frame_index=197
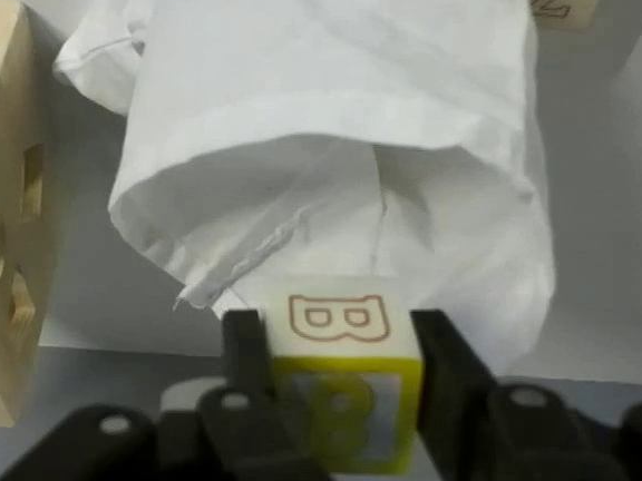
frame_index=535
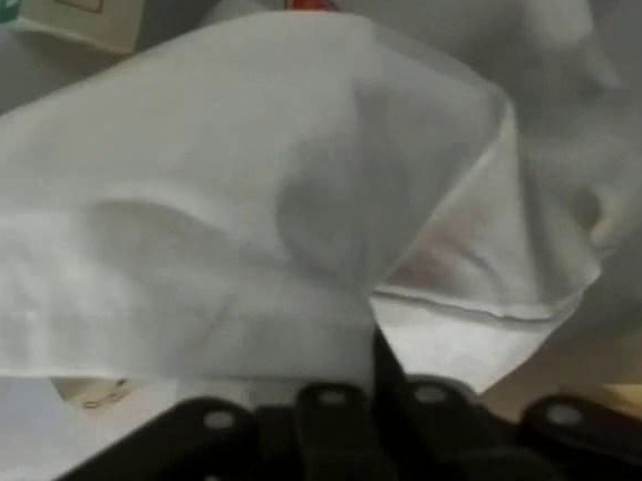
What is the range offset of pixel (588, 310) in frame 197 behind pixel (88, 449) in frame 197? approximately 0.414 metres
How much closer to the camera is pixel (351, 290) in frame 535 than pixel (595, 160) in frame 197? 0.274 metres
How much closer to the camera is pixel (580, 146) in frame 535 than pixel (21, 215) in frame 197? 0.108 metres
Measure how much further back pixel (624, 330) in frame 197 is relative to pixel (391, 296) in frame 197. approximately 0.364 metres
